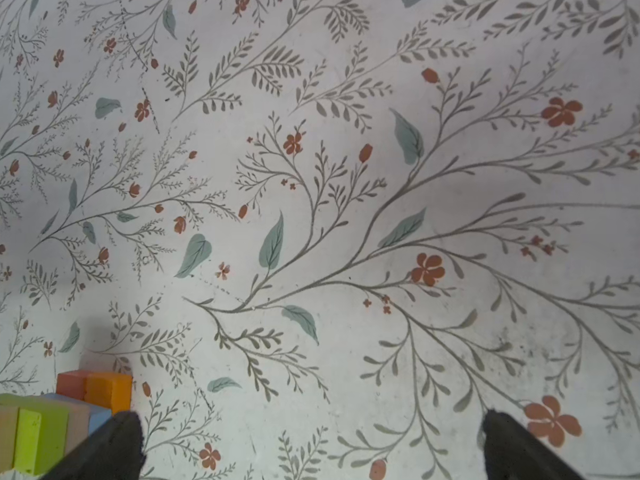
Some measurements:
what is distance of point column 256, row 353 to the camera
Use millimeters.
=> 211 millimeters.
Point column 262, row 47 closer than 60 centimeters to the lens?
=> Yes.
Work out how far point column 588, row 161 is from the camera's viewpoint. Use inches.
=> 6.2 inches.
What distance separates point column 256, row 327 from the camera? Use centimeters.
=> 21.3 centimeters.
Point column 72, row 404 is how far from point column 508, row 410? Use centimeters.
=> 23.8 centimeters.
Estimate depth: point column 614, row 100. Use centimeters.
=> 15.7 centimeters.
